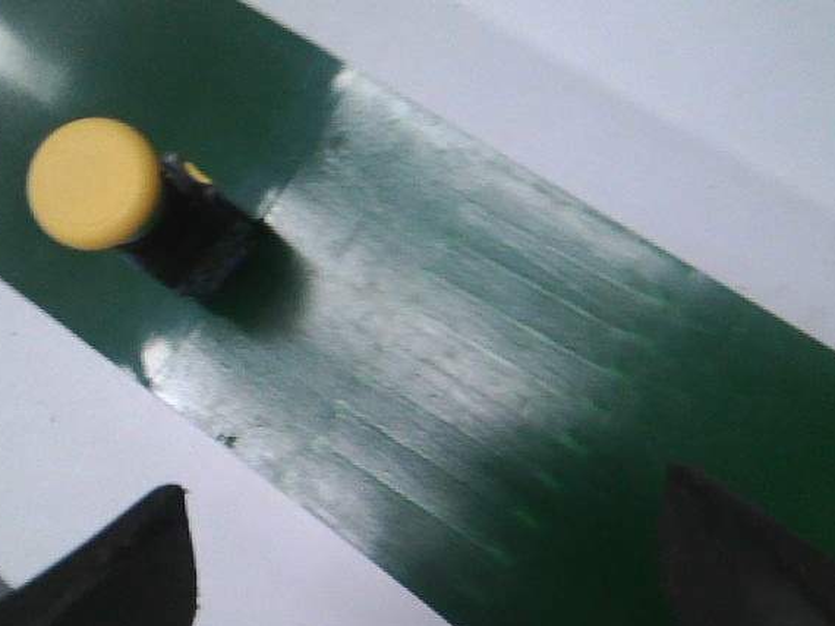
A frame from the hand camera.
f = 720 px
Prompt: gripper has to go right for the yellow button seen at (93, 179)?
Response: no

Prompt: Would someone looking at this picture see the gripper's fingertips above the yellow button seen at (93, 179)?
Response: no

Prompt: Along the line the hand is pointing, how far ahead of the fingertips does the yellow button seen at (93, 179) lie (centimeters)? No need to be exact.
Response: 8 cm

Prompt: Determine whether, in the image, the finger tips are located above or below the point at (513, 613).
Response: above

